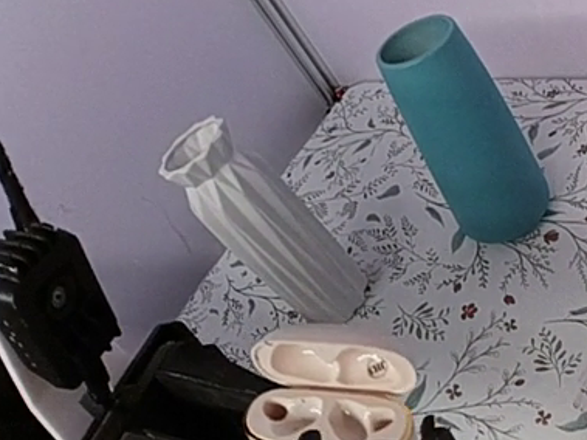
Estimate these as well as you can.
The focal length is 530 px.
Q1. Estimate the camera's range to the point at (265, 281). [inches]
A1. 19.7 inches

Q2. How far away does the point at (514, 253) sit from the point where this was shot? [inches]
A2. 18.4 inches

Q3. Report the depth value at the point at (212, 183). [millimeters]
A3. 428 millimeters

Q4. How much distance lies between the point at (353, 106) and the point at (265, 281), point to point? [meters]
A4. 0.406 meters

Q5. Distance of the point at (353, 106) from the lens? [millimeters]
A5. 808 millimeters

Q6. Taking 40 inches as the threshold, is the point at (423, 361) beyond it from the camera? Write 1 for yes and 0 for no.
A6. 0

